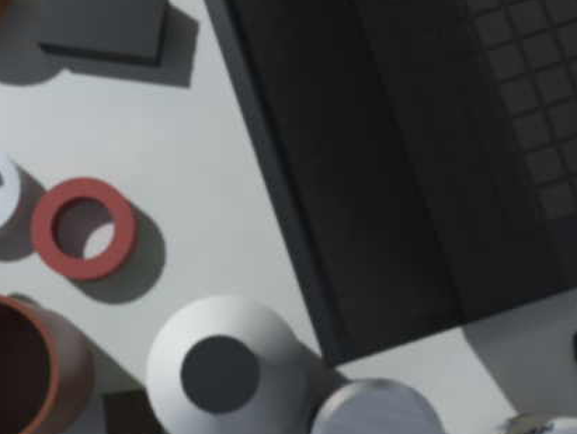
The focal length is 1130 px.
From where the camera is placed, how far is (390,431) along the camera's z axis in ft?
1.428

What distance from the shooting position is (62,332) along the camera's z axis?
0.520 m

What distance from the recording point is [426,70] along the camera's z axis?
22.90 inches

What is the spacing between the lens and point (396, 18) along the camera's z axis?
58.5cm

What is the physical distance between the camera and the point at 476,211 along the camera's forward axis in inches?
22.44
